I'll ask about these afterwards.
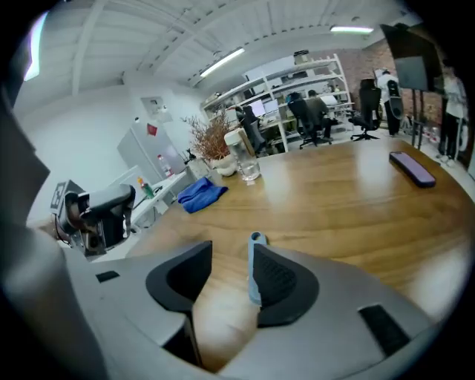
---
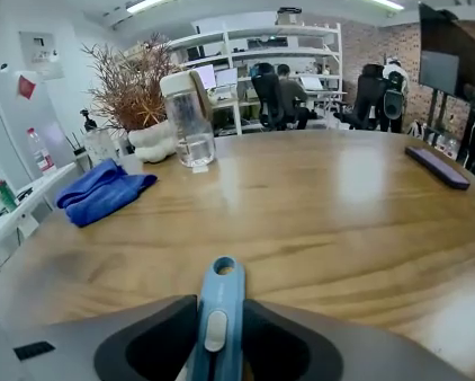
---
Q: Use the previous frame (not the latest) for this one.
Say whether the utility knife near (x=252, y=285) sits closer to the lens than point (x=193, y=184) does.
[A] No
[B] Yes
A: [B]
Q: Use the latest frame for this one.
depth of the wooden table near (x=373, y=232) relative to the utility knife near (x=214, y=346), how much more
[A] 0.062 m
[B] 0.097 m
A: [A]
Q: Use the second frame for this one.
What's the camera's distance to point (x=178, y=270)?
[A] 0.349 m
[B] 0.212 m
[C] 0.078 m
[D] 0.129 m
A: [D]
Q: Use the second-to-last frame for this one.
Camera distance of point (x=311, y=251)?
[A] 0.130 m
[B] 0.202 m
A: [A]
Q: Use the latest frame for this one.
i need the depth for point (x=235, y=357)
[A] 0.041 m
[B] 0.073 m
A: [B]
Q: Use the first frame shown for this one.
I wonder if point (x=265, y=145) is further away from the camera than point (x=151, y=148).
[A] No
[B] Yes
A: [B]
